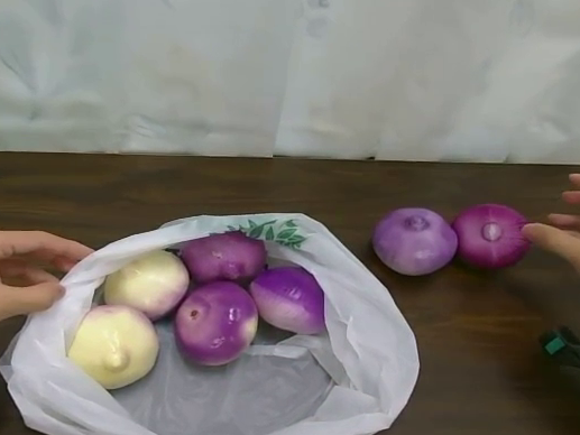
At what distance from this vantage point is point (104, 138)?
23.90 inches

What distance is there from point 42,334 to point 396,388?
0.261 m

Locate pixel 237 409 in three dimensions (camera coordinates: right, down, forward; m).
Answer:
(-0.043, 0.178, 0.421)

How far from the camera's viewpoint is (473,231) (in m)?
0.551

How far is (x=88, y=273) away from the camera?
39.4 cm

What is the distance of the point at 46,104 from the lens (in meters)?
0.553

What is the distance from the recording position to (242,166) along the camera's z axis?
2.121 ft

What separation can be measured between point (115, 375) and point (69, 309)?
0.220 feet

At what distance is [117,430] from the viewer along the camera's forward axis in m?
0.323

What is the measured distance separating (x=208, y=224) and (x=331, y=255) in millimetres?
109

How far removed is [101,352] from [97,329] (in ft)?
0.068

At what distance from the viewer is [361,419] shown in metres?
0.367

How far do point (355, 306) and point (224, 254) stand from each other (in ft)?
0.405

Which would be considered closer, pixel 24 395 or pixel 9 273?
pixel 24 395

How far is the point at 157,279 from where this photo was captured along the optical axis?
1.438 ft

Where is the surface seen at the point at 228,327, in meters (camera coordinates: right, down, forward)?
(-0.050, 0.100, 0.416)

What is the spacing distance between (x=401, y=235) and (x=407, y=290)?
0.072 meters

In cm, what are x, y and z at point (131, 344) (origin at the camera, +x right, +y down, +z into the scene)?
(-12.4, 11.1, 39.1)

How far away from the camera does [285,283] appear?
435mm
